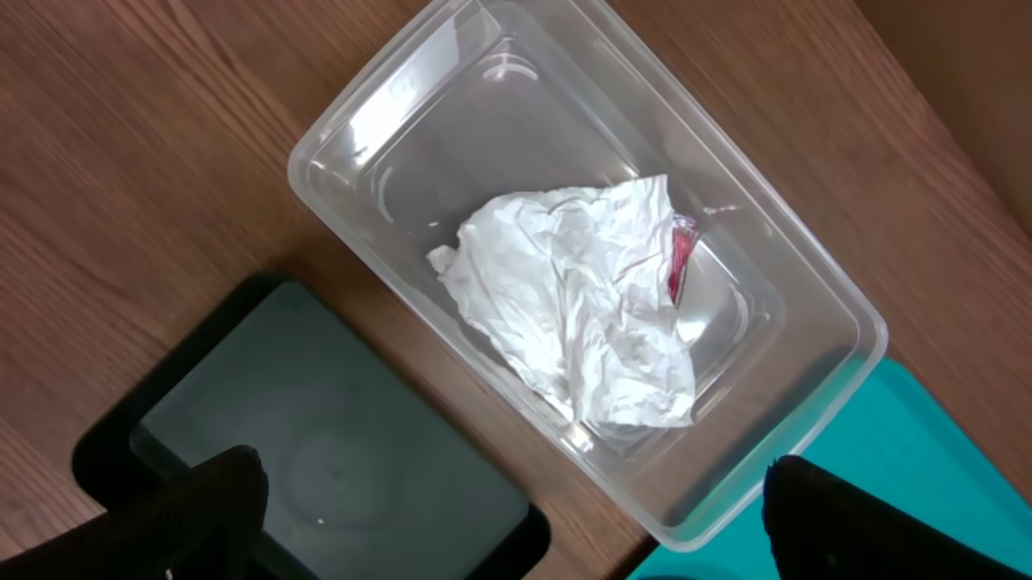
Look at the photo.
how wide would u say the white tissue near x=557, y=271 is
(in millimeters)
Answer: 130 mm.
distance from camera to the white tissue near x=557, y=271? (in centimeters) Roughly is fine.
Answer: 34 cm.
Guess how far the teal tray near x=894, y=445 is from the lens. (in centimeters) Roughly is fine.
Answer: 43 cm.
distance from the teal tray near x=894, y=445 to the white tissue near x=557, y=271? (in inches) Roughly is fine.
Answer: 13 in.
